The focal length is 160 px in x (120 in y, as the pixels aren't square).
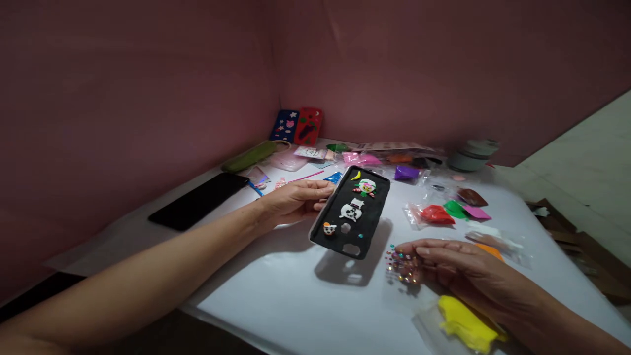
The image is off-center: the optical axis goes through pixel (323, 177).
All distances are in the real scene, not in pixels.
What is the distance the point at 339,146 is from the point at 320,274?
368 mm

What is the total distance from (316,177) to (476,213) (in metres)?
0.33

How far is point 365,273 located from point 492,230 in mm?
226

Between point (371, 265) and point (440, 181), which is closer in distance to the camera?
point (371, 265)

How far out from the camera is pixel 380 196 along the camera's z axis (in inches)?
9.06

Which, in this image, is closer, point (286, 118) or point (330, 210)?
point (330, 210)

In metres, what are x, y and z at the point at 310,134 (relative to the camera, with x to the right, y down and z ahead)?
(-0.044, -0.188, 0.520)

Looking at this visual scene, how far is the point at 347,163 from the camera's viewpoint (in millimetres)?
422

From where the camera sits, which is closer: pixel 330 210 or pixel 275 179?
pixel 330 210

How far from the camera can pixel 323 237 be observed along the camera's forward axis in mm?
188

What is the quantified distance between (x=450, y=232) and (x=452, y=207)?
0.08 m

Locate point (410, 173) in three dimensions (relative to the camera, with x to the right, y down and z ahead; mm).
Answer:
(209, -11, 379)

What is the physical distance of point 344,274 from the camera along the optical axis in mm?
205

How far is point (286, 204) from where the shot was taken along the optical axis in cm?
20.0

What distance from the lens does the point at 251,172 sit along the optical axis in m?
0.39

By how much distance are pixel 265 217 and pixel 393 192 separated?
0.921 feet

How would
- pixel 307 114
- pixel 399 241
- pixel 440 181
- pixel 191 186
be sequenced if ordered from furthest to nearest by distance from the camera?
pixel 307 114 > pixel 440 181 > pixel 191 186 > pixel 399 241

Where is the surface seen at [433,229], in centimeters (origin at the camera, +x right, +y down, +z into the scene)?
(19.2, 12.3, 27.4)

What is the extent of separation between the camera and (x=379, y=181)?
24.4 centimetres

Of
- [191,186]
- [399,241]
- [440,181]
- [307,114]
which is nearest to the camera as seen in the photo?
[399,241]

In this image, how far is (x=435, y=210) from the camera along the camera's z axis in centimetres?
29.0

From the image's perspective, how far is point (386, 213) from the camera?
29.8 cm

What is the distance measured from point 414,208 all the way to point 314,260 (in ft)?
0.69
